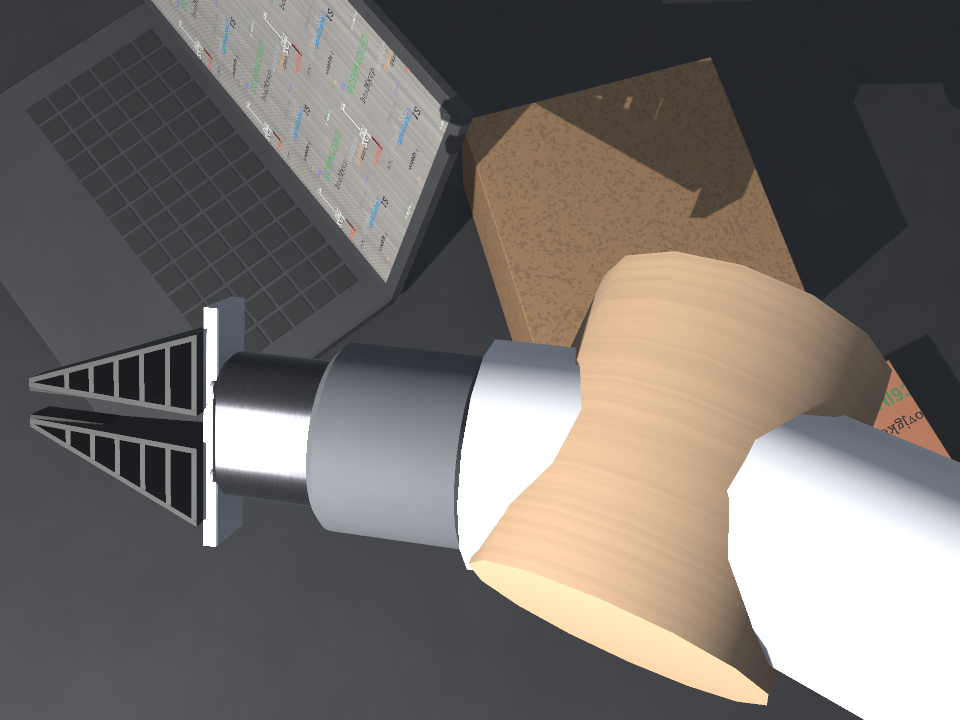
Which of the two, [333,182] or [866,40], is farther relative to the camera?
[866,40]

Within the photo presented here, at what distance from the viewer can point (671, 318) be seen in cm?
39.7

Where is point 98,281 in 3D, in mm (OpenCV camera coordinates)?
(-270, -56, 866)

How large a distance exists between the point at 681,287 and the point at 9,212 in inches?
25.02

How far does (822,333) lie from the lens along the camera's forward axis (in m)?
0.392

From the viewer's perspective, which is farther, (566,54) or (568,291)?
(566,54)

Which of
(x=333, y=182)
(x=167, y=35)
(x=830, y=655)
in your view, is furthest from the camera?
(x=167, y=35)

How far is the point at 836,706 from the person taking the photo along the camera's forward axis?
0.786 metres

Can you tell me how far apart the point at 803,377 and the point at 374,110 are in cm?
44.9

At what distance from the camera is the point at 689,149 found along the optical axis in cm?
80.5

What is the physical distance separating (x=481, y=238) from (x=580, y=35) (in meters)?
0.191

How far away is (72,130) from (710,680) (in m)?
0.681

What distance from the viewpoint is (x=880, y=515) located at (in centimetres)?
34.9

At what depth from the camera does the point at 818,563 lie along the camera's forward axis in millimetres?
352

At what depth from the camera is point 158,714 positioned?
0.784 metres

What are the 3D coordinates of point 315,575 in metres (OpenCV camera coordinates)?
(-0.109, 0.143, 0.813)

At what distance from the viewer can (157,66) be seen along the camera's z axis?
920 mm
